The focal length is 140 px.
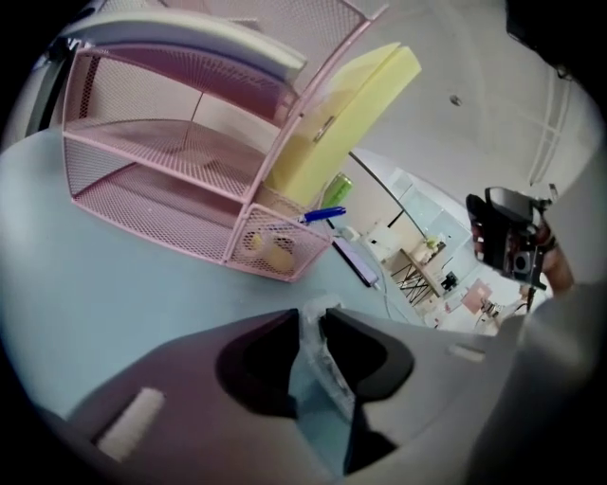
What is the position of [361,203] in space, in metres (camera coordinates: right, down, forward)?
(0.328, -0.216, 0.785)

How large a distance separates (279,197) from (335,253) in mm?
206

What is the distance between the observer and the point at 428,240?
4.325 ft

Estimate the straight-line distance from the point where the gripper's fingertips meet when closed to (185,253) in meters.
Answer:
0.142

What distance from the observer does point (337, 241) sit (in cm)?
36.0

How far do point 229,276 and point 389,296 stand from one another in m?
0.350

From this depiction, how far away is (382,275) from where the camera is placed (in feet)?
1.291

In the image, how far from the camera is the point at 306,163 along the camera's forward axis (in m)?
0.150

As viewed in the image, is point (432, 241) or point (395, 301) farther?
point (432, 241)

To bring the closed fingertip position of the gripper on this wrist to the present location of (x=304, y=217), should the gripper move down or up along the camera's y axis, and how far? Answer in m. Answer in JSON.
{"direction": "up", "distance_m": 0.081}

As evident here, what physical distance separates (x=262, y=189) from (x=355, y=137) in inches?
4.82

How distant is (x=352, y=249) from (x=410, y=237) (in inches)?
49.95

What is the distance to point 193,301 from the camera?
0.102 meters

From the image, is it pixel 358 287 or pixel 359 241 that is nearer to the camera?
pixel 358 287

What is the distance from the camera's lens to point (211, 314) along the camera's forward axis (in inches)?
4.11

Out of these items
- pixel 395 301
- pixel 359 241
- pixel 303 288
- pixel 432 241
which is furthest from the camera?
pixel 432 241

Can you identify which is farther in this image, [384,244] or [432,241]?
[432,241]

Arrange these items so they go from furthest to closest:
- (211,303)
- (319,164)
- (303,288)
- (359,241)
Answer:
1. (359,241)
2. (303,288)
3. (319,164)
4. (211,303)

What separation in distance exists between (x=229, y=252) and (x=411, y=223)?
1.399 m

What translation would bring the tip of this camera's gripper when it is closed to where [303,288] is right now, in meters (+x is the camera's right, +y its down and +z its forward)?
(-0.010, 0.014, 0.083)

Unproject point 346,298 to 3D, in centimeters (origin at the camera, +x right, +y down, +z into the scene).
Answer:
(6.9, 9.9, 22.4)

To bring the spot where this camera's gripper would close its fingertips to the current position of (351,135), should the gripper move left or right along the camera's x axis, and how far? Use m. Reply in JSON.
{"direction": "right", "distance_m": 0.043}

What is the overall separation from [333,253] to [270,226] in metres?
0.220

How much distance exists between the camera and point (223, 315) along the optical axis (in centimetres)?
11.0

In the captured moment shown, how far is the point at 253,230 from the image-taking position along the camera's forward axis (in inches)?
4.89

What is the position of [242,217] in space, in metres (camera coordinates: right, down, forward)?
(-0.051, -0.019, 0.110)

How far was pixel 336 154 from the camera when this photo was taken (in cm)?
14.5
